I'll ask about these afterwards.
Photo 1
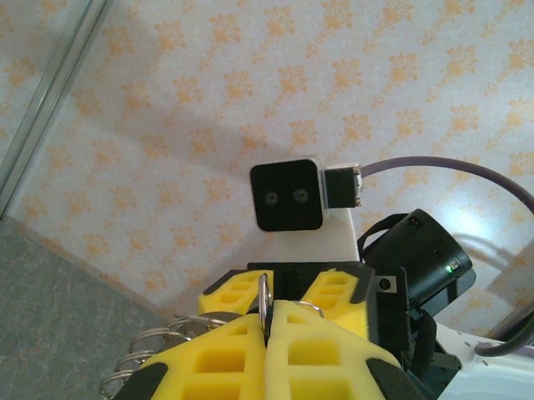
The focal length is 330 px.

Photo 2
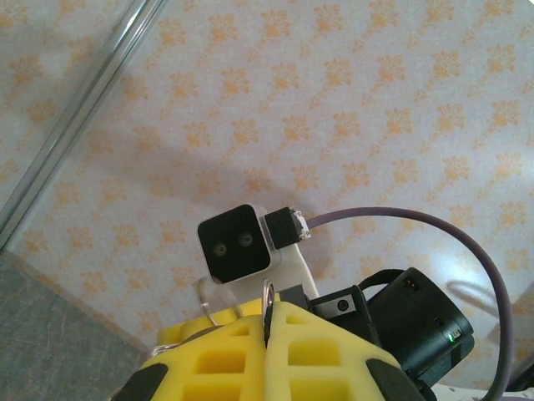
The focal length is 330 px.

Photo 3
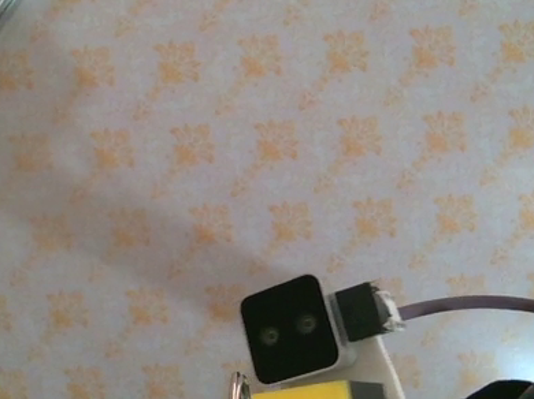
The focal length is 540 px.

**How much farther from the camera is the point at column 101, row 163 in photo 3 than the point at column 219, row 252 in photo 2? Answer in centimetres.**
41.3 centimetres

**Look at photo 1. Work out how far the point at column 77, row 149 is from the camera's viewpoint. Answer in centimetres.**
62.6 centimetres

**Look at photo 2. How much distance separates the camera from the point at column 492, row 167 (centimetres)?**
61.3 centimetres

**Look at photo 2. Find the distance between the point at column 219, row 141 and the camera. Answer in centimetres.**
62.3 centimetres

